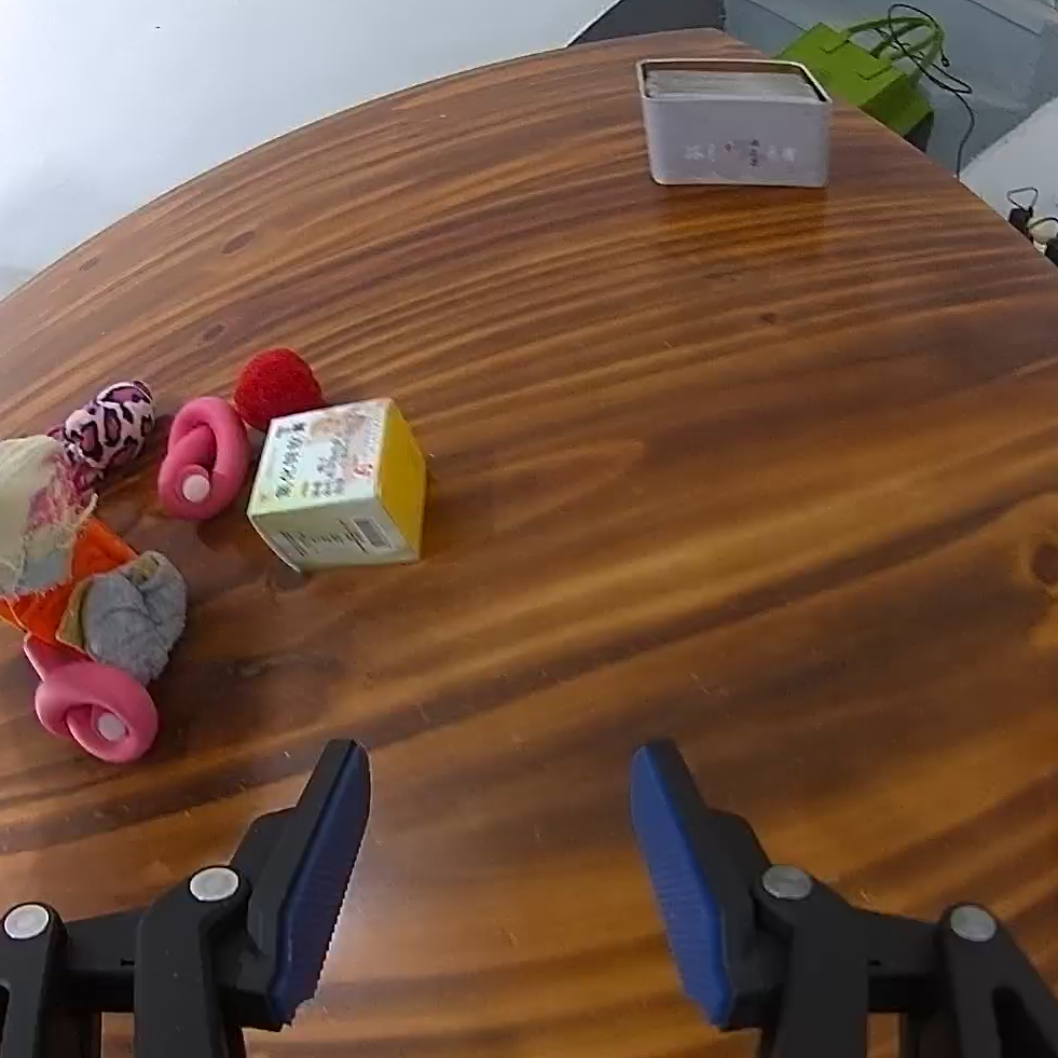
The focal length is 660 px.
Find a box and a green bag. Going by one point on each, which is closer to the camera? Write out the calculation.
Box: at (340, 485), depth ~ 21.4 cm
Green bag: at (862, 76), depth ~ 70.2 cm
Depths: 21.4 < 70.2
Answer: box
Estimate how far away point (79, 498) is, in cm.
21.6
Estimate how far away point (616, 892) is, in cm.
17.8
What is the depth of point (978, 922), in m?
0.061
